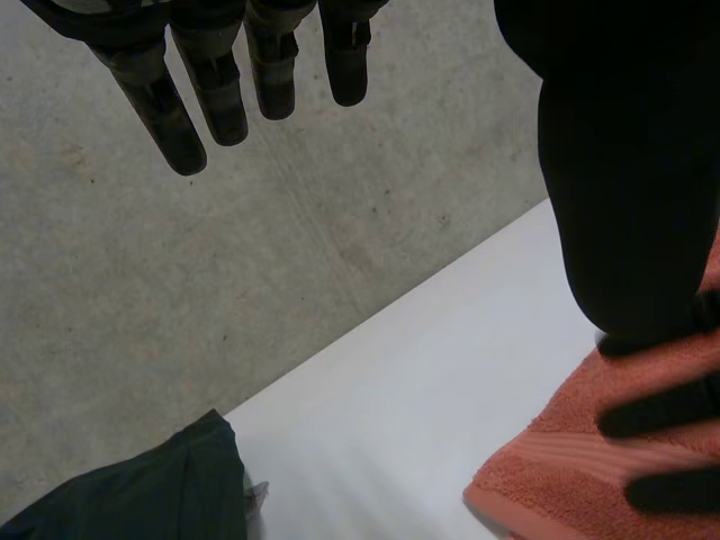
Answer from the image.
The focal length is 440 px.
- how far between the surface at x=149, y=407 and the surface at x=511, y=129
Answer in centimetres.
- The surface at x=511, y=129 lies at a distance from the surface at x=149, y=407 of about 78.0 cm.
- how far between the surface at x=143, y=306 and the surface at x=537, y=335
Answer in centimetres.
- The surface at x=537, y=335 lies at a distance from the surface at x=143, y=306 of about 50.7 cm.
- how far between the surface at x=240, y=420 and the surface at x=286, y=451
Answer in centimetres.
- The surface at x=286, y=451 lies at a distance from the surface at x=240, y=420 of about 16.8 cm.
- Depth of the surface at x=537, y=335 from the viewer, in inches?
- From the viewpoint of this photo, the surface at x=537, y=335 is 17.1 in away.
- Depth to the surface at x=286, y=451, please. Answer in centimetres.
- The surface at x=286, y=451 lies at roughly 46.6 cm from the camera.
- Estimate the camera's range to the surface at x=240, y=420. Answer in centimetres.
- Looking through the camera, the surface at x=240, y=420 is about 60.9 cm away.
